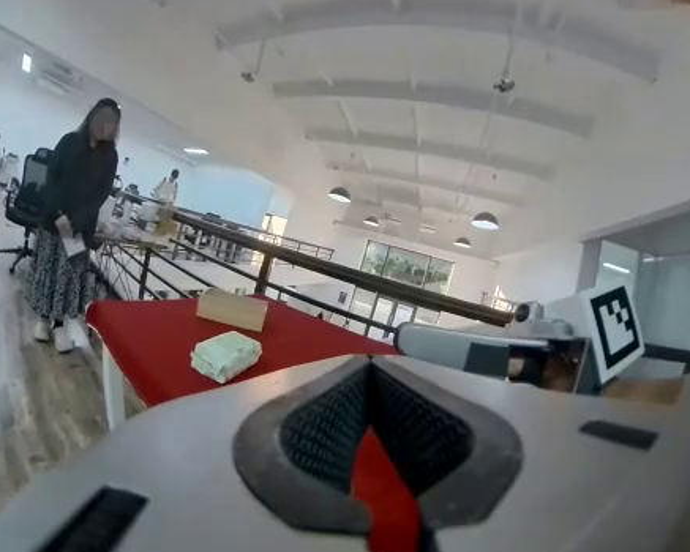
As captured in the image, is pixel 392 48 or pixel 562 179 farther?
pixel 562 179

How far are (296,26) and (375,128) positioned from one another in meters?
2.652

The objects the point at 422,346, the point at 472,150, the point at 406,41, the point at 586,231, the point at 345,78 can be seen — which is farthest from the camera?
the point at 472,150

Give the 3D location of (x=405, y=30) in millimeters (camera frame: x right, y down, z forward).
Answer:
(634, -2731, 1773)

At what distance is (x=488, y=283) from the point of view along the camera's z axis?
566.6cm

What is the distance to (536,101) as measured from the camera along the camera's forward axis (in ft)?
6.841

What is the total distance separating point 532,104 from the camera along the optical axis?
217.1 cm

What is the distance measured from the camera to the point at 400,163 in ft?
16.978

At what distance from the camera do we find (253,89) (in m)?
3.470

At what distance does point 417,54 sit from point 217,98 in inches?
125.09

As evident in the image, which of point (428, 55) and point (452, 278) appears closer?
point (428, 55)

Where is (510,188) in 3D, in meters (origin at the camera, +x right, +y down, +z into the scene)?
(3.741, -1.880, 4.398)

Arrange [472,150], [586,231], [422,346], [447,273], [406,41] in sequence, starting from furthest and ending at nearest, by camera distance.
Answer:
[447,273] > [472,150] > [586,231] > [406,41] > [422,346]

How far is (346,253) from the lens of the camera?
662.0cm

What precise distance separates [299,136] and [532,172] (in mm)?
5294

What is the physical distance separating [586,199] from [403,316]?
6215 millimetres

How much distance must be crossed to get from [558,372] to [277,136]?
570.9cm

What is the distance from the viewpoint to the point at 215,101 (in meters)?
3.024

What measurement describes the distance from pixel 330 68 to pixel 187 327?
3928mm

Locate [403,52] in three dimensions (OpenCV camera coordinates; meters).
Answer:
(0.699, -2.786, 2.147)

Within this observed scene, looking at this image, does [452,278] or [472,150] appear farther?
[452,278]

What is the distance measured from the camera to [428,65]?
2.241 metres

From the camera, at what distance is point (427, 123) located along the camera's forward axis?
3.554m
